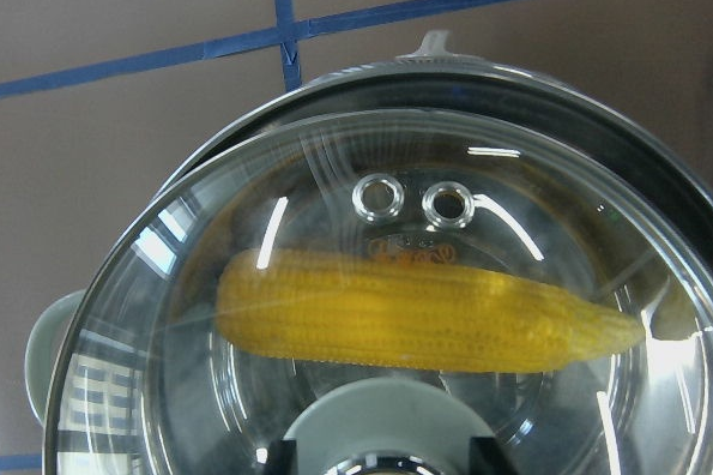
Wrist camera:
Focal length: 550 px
- Test item: indicate whether the corn at (315, 305) is located left or right of the gripper.
= left
- Test item: indicate whether the lid at (459, 252) is located left or right of the gripper.
= right
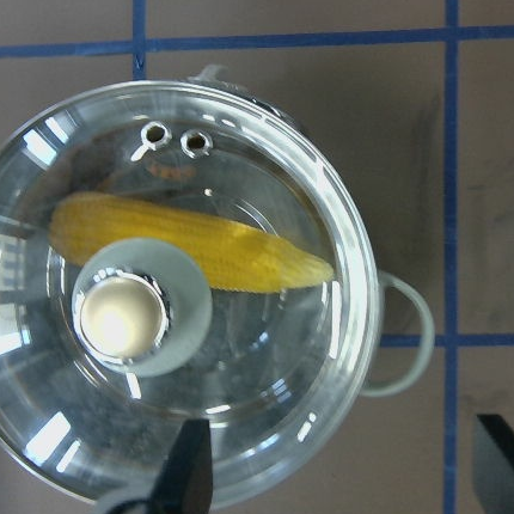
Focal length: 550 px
- Test item: indicate whether the lid at (160, 267) is located left or right of the gripper.
= left
- Test item: indicate whether the corn at (243, 258) is located left or right of the gripper.
= left
